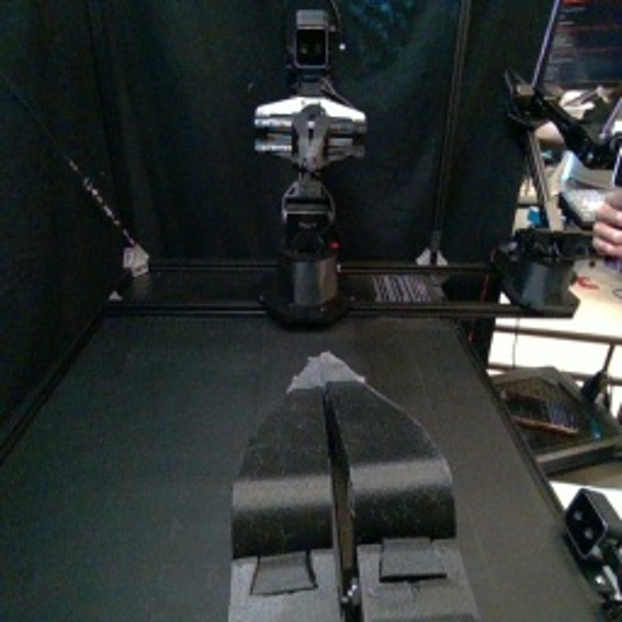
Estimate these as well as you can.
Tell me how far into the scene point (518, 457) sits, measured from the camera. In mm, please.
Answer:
563 millimetres
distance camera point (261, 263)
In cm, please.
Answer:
97.9 centimetres
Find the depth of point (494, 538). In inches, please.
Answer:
18.3 inches
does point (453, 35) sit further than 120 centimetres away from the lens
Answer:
no
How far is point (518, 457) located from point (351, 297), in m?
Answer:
0.403 metres
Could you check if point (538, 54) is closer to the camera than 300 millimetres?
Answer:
no
